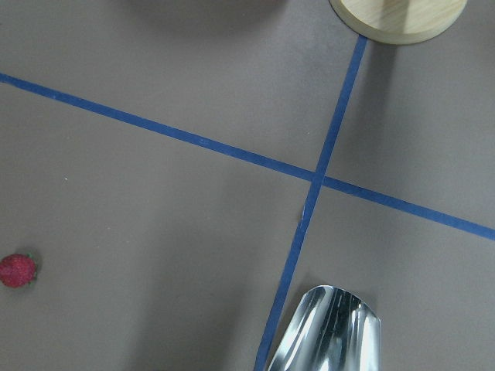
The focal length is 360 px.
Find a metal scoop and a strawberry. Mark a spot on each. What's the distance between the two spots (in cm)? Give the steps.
Metal scoop: pixel (328, 333), depth ≈ 31.4 cm
Strawberry: pixel (16, 270), depth ≈ 32.8 cm
Gap in the image plane ≈ 28.8 cm
Depth gap = 32.8 − 31.4 = 1.4 cm
Distance = √(gap in the image plane² + depth gap²) = √(28.8² + 1.4²) = 28.8 cm
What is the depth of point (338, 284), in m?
0.338
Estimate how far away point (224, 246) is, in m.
0.347
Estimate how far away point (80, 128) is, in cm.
36.9
